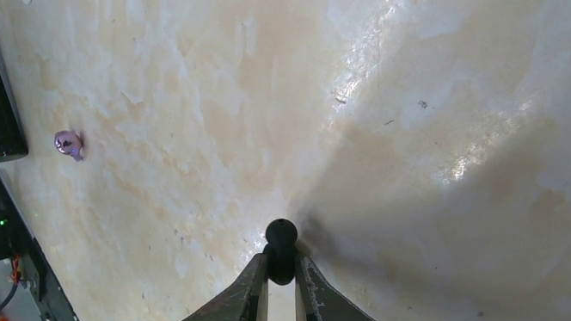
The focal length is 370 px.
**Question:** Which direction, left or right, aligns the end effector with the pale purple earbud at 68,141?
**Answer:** Left.

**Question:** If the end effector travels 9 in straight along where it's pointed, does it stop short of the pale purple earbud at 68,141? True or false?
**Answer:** False.

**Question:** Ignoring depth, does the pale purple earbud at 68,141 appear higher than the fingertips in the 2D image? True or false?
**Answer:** True.

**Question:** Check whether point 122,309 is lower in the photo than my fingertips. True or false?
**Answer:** True.

